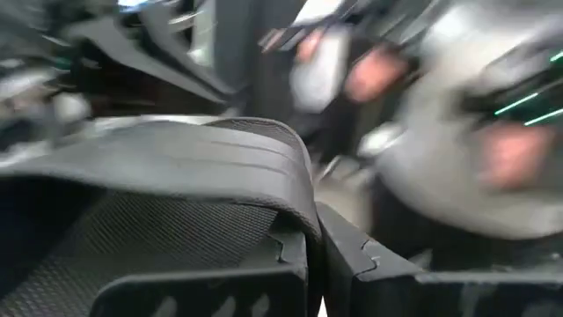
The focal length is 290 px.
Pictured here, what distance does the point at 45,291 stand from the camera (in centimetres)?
10.9

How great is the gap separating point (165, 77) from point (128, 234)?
0.094 meters

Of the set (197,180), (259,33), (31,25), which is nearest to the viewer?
(197,180)

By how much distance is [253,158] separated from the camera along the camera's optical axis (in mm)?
101

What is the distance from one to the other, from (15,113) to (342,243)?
0.186m

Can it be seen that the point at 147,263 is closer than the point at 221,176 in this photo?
No

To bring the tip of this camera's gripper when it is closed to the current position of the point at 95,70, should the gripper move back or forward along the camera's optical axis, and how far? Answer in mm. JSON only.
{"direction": "forward", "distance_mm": 51}

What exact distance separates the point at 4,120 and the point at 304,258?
18.3cm

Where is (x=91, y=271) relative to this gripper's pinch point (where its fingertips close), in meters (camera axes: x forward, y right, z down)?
(0.008, -0.090, 0.027)

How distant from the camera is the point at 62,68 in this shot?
6.20 inches

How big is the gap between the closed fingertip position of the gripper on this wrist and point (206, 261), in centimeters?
5.5

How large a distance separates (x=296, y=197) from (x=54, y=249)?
0.108m

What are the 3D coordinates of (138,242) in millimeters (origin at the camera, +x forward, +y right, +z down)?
(128, -66, 37)

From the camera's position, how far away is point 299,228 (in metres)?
0.080

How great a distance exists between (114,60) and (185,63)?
41 mm

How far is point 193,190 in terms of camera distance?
0.080 meters

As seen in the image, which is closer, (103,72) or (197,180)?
(197,180)

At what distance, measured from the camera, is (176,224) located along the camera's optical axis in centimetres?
13.5

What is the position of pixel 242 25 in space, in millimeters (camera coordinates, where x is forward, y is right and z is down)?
(571, -83, -273)

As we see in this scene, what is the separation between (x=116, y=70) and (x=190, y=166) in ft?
0.367

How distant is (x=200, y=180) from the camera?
85 millimetres

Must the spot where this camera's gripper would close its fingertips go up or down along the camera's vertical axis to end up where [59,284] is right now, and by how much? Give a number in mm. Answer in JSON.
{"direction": "down", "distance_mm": 30}

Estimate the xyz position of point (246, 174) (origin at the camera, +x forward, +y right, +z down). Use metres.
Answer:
(0.091, -0.012, 0.004)

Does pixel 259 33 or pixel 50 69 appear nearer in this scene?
pixel 50 69

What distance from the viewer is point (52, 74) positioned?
6.25 inches

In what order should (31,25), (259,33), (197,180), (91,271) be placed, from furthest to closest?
(259,33), (31,25), (91,271), (197,180)

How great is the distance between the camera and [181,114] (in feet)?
0.598
